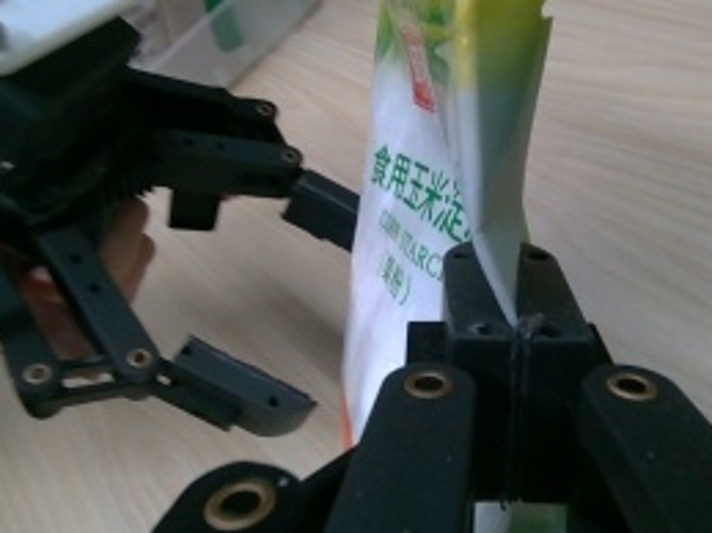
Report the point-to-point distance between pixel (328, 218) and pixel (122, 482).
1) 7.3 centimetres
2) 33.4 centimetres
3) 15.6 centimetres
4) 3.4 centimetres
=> 3)
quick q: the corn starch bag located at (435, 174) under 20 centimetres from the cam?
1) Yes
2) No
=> 1)
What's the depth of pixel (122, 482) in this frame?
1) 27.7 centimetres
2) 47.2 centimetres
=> 1)
